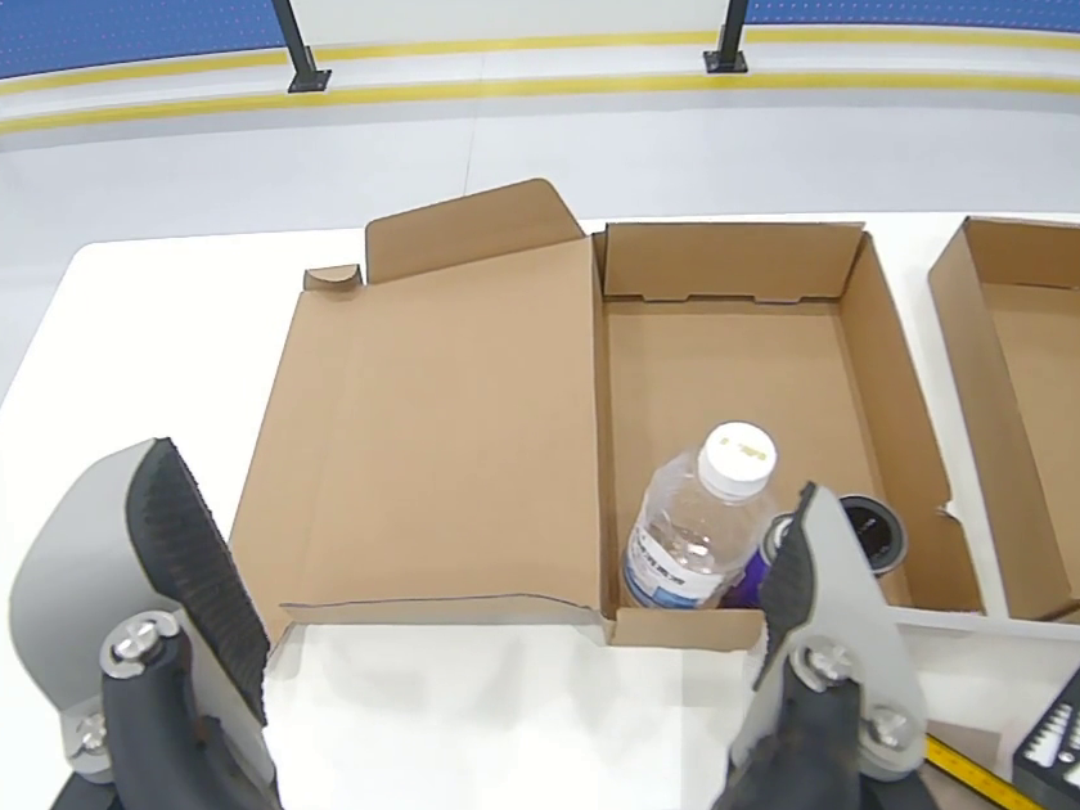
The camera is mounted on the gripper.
Input: Would the bottle near <705, 514> get closer to the centre if the camera's view shifted left?
Output: no
Input: Suppose the image is mirrored so that its left and right trade places. Is the white cap near <739, 453> then on the right or left side?
Output: left
